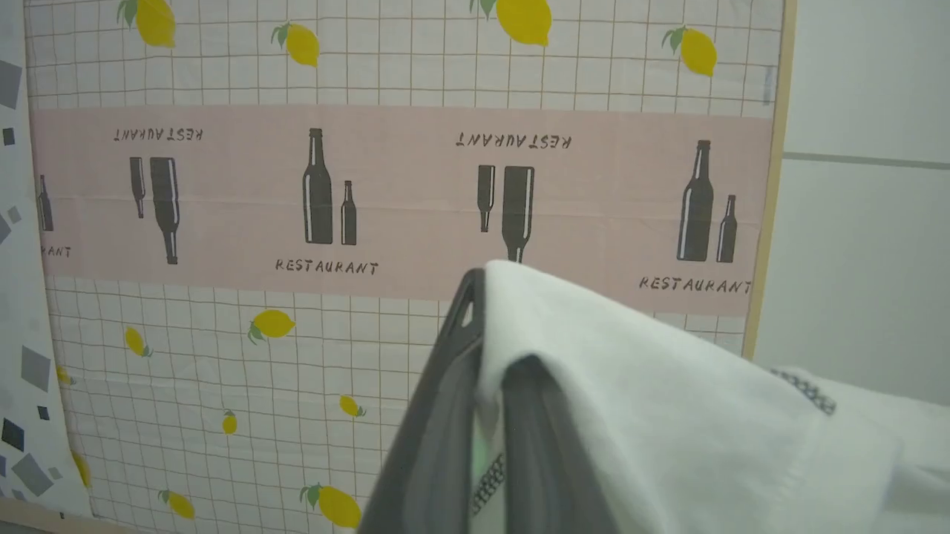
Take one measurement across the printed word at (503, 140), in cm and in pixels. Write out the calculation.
Physical span ≈ 17.1 cm
Edges: (458, 139), (571, 142)
Apparent span = √((571 - 458)² + (142 - 139)²) = 113 px
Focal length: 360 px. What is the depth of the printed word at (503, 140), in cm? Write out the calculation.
Distance = focal length × physical span / apparent span = 360 × 17.1 / 113 = 54.5 cm
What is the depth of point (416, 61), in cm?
54.4
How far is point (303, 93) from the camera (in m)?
0.560
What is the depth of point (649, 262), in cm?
56.3
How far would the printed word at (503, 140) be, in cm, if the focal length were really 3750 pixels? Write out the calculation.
Distance = focal length × physical span / apparent span = 3750 × 17.1 / 113 = 567.5 cm
